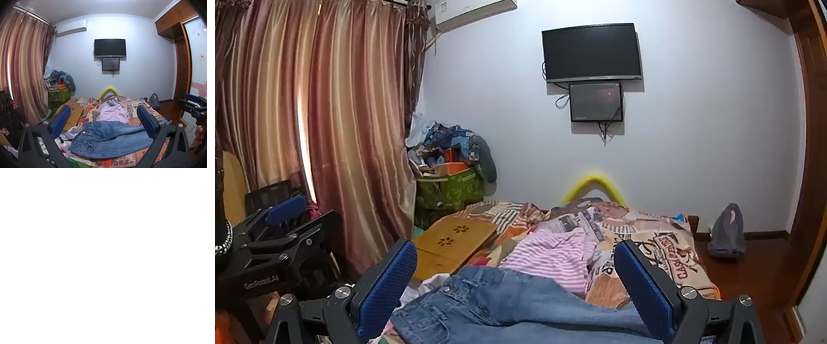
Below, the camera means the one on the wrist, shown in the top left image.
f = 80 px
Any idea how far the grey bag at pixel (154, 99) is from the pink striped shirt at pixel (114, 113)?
Approximately 158.0 centimetres.
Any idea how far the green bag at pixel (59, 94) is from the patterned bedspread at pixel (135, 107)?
Approximately 150.1 centimetres.
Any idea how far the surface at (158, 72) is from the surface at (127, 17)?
Approximately 175.3 centimetres.
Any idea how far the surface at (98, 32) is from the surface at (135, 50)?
Approximately 104.6 centimetres.
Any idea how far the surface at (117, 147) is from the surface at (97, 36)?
Approximately 208.9 centimetres.
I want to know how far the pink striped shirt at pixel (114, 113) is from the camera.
The depth is 69.9 centimetres.
